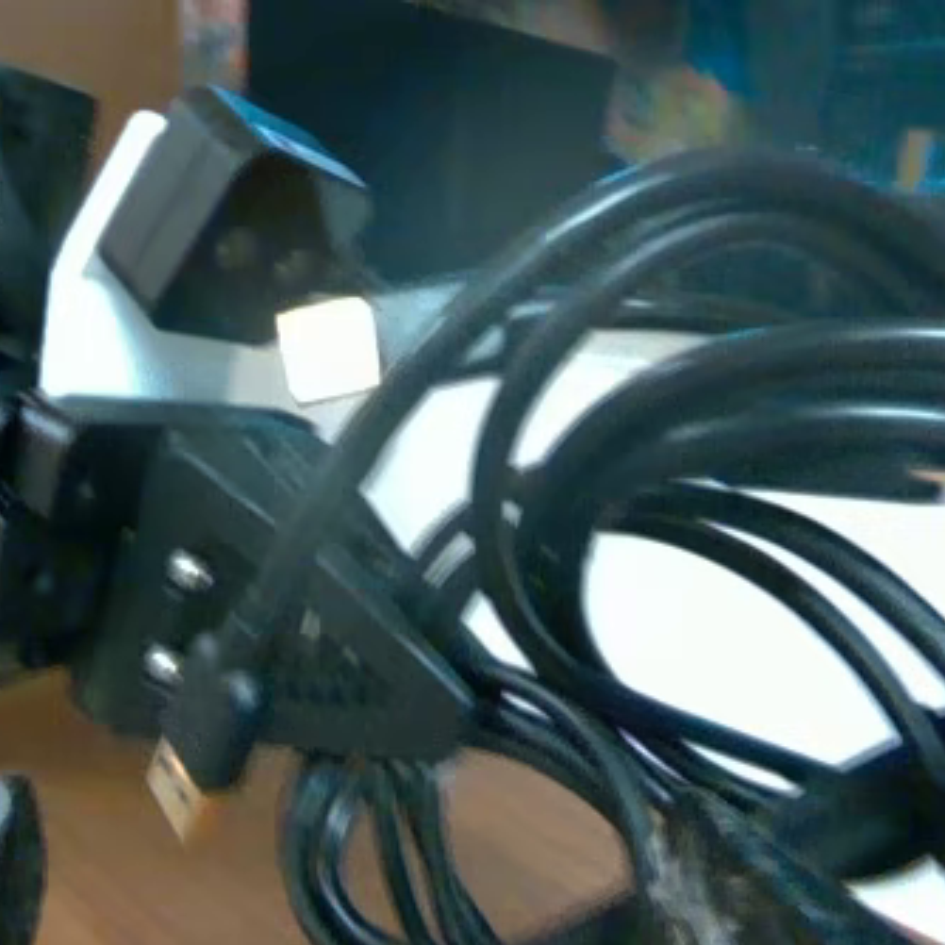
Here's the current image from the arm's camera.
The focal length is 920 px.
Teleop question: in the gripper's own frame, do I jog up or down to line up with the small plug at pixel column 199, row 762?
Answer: Down.
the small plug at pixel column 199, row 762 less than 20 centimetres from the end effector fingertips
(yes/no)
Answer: Yes.
